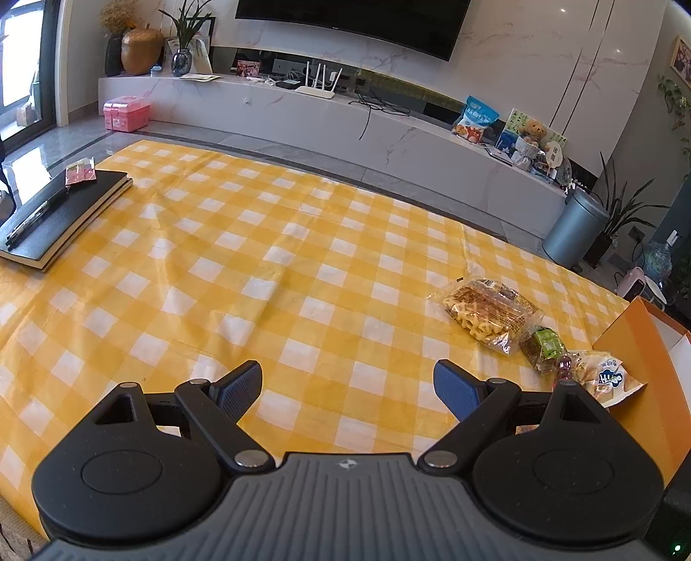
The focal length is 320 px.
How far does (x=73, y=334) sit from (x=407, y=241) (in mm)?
410

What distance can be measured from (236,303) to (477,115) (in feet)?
5.48

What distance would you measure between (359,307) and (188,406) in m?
0.26

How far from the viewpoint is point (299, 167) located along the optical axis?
1.41 metres

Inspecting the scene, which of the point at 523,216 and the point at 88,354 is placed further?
the point at 523,216

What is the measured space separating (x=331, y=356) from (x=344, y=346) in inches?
0.70

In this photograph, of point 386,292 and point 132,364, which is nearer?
point 132,364

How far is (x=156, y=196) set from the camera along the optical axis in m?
0.37

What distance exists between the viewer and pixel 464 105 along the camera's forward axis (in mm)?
1457

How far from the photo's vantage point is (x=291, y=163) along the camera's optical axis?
142.8 cm

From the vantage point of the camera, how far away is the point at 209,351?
243mm

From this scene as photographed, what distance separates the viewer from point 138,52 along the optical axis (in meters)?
1.27

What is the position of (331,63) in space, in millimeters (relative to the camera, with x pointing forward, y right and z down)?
(1445, -83, -1213)

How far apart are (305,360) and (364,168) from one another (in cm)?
146.2

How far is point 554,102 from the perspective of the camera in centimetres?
128.4

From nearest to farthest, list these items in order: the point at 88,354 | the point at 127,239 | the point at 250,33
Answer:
the point at 88,354 → the point at 127,239 → the point at 250,33

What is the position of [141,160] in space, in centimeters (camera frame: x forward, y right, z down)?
(43.7, -34.8, -21.6)

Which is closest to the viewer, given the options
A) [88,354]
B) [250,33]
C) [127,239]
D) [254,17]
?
[88,354]

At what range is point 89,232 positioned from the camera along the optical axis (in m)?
0.30

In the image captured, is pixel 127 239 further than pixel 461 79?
No

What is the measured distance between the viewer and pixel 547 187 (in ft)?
4.58

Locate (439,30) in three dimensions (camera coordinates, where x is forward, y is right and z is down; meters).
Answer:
(1.148, 0.447, -1.243)

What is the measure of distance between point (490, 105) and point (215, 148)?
144.7 cm
